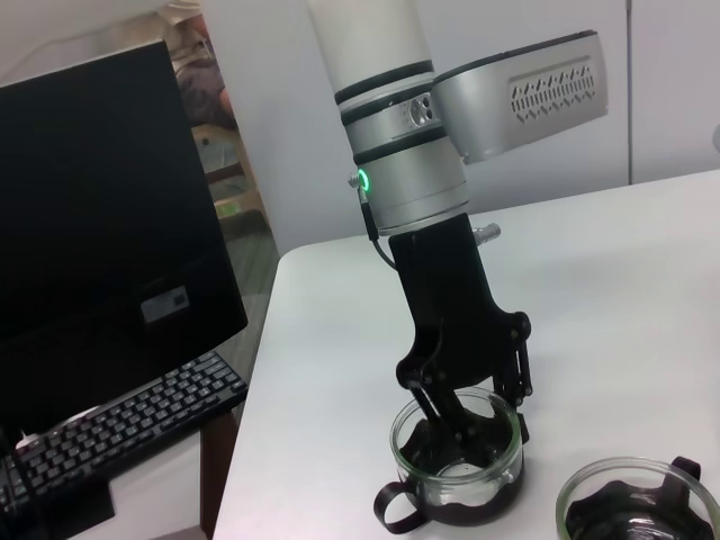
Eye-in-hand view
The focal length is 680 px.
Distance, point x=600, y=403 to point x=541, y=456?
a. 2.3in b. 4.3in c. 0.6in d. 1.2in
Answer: a
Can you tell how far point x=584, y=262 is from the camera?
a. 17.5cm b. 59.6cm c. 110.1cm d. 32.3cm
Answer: b
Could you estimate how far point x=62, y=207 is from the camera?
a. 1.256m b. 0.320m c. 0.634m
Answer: c
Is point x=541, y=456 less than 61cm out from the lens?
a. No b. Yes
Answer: b
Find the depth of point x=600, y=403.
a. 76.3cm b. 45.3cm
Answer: b
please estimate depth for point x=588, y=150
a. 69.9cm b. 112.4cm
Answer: a
